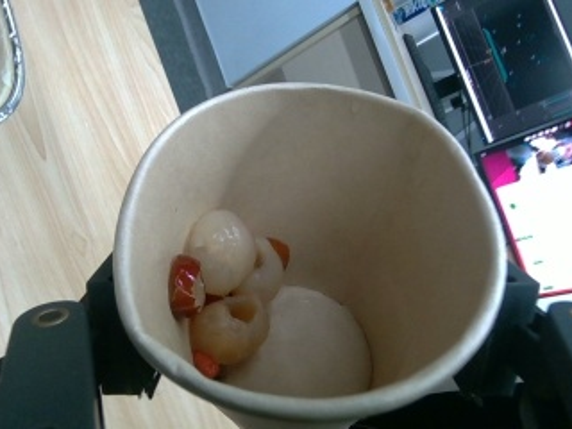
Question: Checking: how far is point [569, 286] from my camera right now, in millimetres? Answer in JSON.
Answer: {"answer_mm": 1527}

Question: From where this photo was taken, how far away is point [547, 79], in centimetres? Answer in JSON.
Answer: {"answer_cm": 148.7}

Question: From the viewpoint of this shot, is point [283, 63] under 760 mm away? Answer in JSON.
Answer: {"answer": false}

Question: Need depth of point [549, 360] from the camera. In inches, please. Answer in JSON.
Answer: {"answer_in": 2.5}

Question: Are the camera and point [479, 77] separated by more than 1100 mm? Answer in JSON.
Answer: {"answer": true}

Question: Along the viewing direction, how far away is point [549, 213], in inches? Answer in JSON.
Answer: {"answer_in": 60.1}

